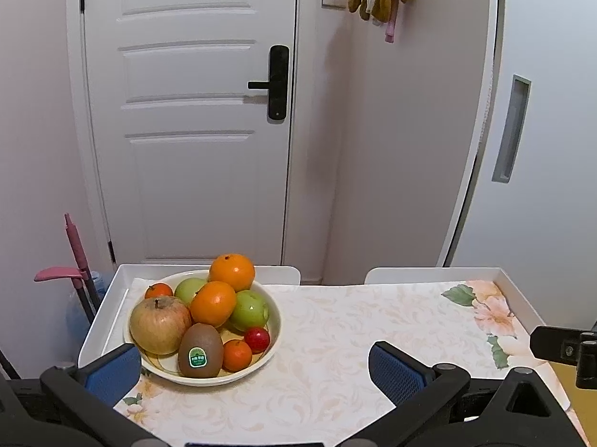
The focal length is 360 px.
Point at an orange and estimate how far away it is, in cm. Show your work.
Location: (232, 272)
Edges: (212, 262), (253, 279)
Size in the image = sqrt((253 - 212)^2 + (279 - 262)^2) = 44 px
True size ≈ 5.6 cm
Depth = focal length * true size / size in the image = 360 * 5.6 / 44 = 45.8 cm
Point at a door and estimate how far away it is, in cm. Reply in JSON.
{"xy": [192, 97], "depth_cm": 113.8}
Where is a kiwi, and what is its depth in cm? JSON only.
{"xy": [200, 351], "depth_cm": 36.0}
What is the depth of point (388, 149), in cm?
81.9
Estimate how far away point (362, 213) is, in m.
1.055
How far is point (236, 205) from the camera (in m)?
1.384
